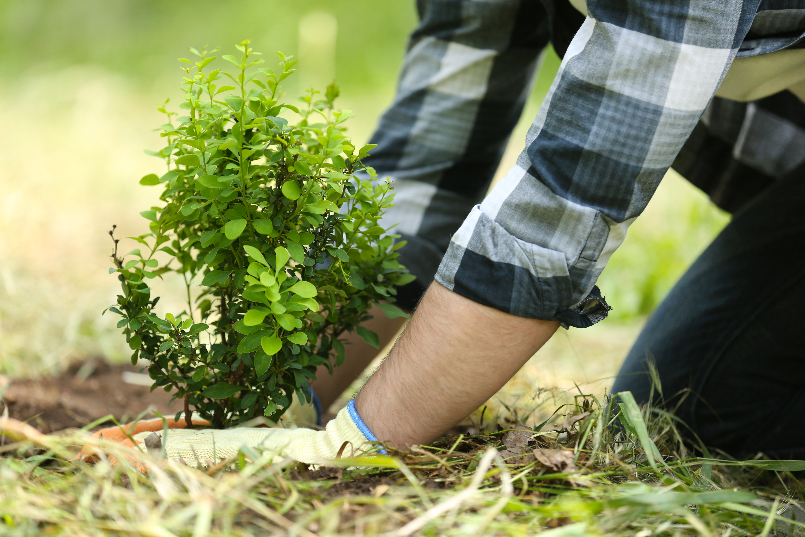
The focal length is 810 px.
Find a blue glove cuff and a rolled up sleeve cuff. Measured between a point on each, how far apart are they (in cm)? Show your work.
Blue glove cuff: at (361, 424), depth ≈ 71.2 cm
Rolled up sleeve cuff: at (518, 275), depth ≈ 65.9 cm
Gap across the image ≈ 18.5 cm
Depth gap = 71.2 - 65.9 = 5.3 cm
Distance = sqrt(gap across the image^2 + depth gap^2) = sqrt(18.5^2 + 5.3^2) = 19.2 cm
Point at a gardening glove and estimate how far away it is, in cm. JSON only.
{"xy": [261, 440], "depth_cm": 70.4}
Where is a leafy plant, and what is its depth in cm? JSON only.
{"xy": [254, 244], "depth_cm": 67.3}
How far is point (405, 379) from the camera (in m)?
0.702
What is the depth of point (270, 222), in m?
0.662
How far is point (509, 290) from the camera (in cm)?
66.1
